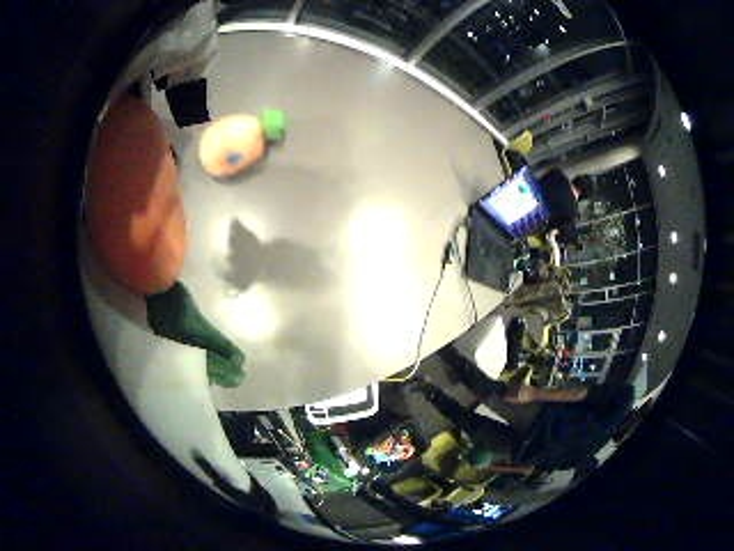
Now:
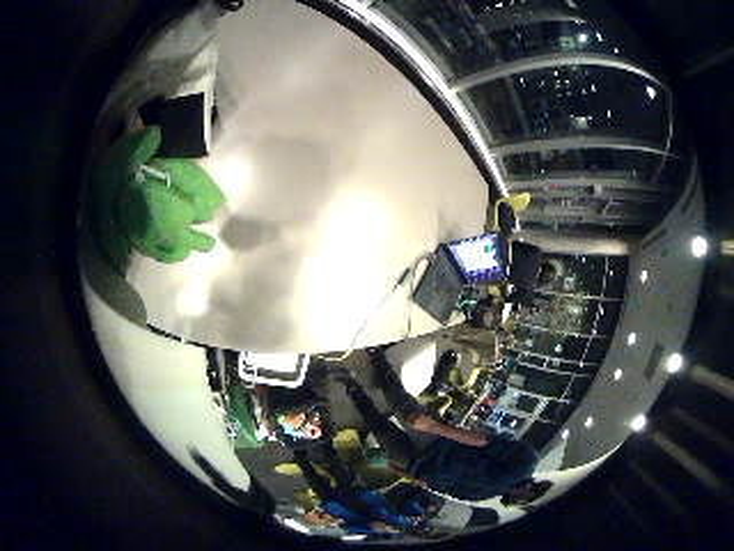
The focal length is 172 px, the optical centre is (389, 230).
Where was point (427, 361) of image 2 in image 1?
[498, 338]
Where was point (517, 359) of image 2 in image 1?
[579, 301]
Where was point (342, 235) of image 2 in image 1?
[359, 227]
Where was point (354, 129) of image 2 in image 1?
[326, 113]
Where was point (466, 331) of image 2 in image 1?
[526, 292]
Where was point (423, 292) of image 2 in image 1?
[473, 264]
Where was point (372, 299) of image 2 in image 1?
[423, 292]
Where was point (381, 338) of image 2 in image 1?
[449, 333]
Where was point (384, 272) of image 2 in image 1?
[426, 257]
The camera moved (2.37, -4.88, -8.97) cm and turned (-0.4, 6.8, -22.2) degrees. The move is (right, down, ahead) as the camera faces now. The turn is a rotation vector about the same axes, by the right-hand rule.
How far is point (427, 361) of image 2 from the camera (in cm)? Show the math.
In image 1: (498, 338)
Lens distortion: too large to triangulate
Depth ≈ 131.1 cm
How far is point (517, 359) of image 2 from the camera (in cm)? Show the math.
In image 1: (579, 301)
Lens distortion: too large to triangulate
Depth ≈ 355.9 cm
